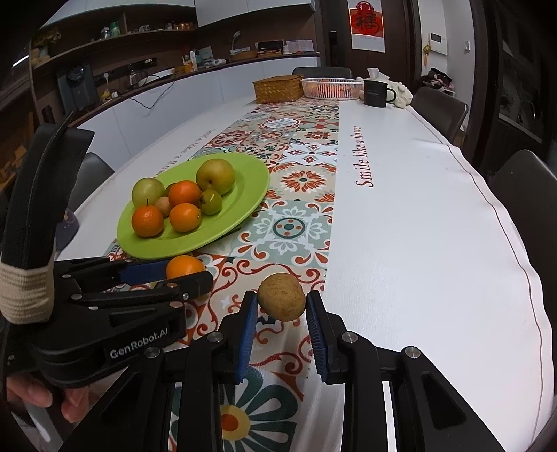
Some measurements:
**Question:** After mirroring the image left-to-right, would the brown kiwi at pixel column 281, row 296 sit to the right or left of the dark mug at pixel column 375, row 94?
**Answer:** Right

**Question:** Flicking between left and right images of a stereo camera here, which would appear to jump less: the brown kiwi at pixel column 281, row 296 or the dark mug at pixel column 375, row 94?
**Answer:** The dark mug

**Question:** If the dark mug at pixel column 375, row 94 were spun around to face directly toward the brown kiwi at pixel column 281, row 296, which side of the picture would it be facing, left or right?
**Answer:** Left

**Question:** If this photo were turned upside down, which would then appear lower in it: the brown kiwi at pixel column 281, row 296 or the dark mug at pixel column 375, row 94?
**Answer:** The dark mug

